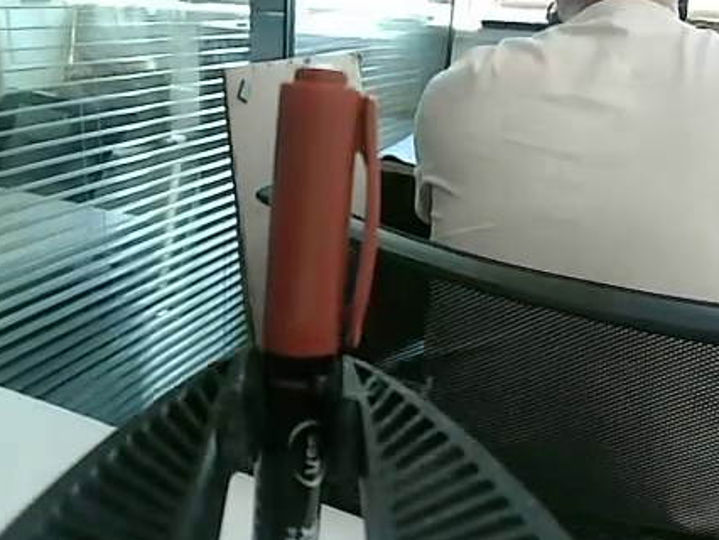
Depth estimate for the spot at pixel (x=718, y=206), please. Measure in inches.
30 inches

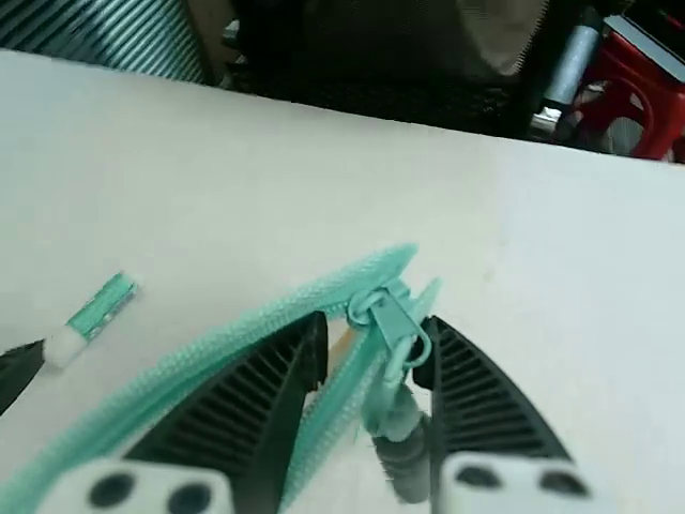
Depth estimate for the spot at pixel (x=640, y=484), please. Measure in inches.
11 inches

